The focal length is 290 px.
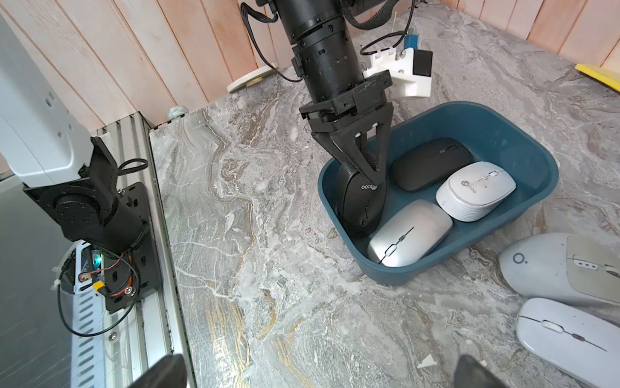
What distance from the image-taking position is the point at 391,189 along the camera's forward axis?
1.305ft

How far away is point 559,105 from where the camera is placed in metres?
0.43

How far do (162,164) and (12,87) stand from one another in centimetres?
28.8

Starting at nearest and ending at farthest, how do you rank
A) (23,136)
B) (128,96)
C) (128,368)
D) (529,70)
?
1. (23,136)
2. (128,368)
3. (529,70)
4. (128,96)

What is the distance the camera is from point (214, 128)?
0.56 meters

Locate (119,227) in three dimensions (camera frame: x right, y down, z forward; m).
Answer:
(-0.246, 0.041, 0.380)

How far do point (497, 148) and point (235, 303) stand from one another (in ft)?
1.23

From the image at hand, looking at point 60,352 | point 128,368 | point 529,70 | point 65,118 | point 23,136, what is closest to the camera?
point 23,136

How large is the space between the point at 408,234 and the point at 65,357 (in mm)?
433

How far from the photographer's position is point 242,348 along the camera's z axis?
0.32 meters

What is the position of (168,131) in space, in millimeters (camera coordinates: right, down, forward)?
(-278, -113, 583)

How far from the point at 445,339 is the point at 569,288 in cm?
12.4

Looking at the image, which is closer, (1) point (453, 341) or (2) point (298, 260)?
(1) point (453, 341)

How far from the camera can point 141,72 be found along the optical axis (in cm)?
60.9

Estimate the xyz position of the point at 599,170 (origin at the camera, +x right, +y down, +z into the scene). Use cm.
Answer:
(37.4, -2.8, 35.6)

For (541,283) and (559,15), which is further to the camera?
(559,15)

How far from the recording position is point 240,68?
0.68 metres

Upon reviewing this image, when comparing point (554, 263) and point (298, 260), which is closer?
point (554, 263)

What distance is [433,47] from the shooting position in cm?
58.0

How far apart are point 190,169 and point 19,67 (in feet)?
0.89

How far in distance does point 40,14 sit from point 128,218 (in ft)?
1.24

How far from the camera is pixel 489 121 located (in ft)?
1.19

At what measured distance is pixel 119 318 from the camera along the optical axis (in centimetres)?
36.4
